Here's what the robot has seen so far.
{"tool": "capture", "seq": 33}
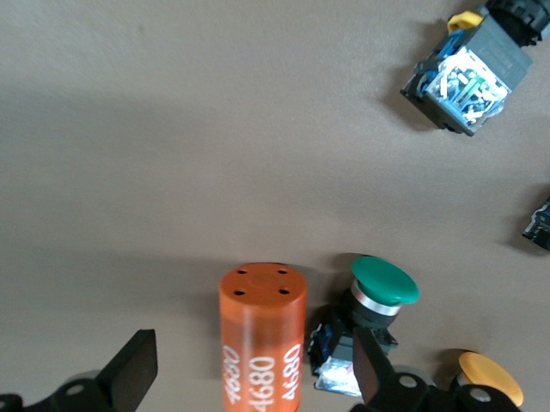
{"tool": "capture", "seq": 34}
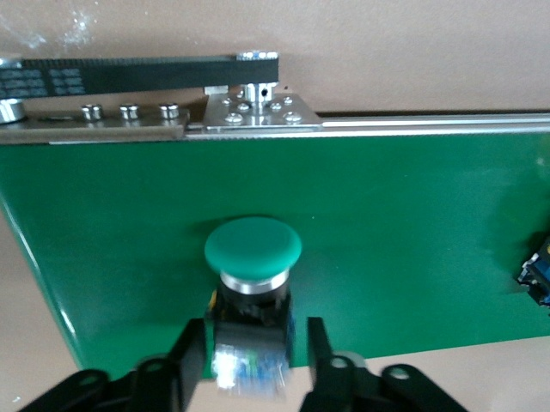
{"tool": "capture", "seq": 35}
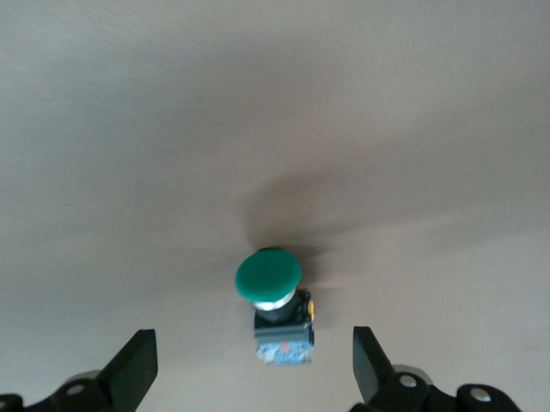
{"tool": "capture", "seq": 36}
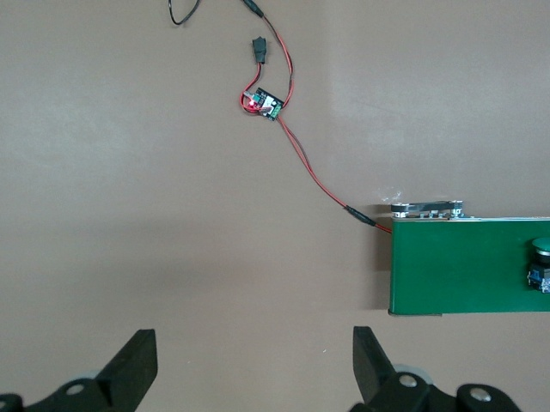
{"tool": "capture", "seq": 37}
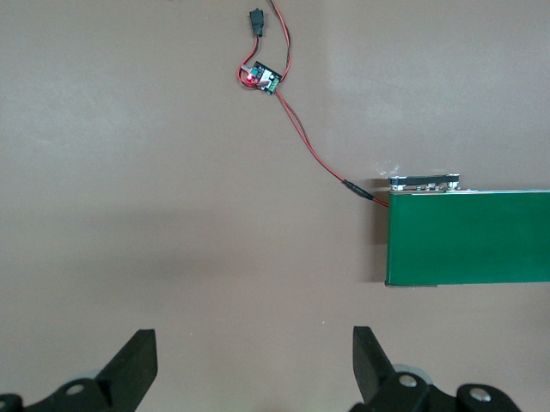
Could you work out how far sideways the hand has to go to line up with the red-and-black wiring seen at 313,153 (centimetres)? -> right by 7.0 cm
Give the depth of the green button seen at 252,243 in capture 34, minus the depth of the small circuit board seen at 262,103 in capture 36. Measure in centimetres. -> -39.7 cm
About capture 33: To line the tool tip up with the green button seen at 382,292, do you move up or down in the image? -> up
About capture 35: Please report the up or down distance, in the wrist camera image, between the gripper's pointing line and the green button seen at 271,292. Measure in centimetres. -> up by 1.4 cm
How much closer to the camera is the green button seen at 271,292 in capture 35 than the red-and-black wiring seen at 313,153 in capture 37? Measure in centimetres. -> 38.3 cm
